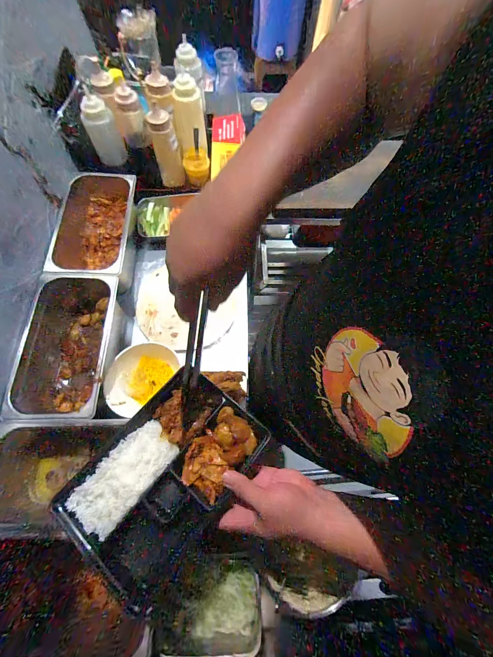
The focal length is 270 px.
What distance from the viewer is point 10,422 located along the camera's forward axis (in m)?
0.499

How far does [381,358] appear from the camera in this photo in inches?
8.43

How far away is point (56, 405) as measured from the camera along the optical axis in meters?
0.601

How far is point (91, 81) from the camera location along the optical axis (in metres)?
0.675

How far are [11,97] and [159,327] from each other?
1.892ft

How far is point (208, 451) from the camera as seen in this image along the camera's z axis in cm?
41.2

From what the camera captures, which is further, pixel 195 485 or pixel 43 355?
pixel 43 355

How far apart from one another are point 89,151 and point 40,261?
1.110ft

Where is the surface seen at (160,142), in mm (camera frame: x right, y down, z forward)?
(-234, -510, 733)

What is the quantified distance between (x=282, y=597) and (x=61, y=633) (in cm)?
35.0

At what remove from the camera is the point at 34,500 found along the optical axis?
52.4 cm

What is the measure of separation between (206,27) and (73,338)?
1.062 metres

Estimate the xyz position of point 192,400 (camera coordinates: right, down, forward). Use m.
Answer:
(-0.090, 0.119, 0.444)

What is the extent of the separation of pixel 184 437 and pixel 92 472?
0.445ft

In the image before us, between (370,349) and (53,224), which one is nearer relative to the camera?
(370,349)

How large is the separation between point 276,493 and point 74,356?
57.7 cm

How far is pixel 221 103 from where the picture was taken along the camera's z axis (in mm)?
1060

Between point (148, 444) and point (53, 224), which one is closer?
point (148, 444)

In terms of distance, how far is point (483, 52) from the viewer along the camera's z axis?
0.584ft

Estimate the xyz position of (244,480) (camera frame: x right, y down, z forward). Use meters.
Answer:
(-0.002, 0.207, 0.364)

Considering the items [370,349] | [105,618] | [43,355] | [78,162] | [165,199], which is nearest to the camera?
[370,349]

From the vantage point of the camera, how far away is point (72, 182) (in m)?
0.719

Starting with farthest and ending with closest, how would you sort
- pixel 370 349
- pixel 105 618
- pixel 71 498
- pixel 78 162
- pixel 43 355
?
pixel 78 162 > pixel 43 355 > pixel 105 618 > pixel 71 498 > pixel 370 349
